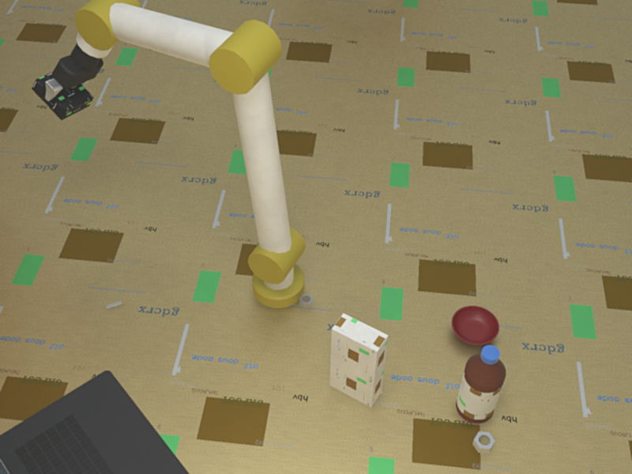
Please tell me the depth of the nut near (x=486, y=438) as seen from the camera. (Unit: feet) Say it as you would aloud. Answer: Five feet.
Which of the two, the box near (x=64, y=98) or the surface at (x=494, y=150), is further from the camera? Answer: The surface at (x=494, y=150).
how far behind the surface at (x=398, y=257), depth-wise, is the surface at (x=244, y=14) in feet? Say it as you would aloud. Answer: Two feet.
In this picture, how far from the camera is the bowl near (x=475, y=325) in feet? Say it as you would aloud. Answer: Five feet.
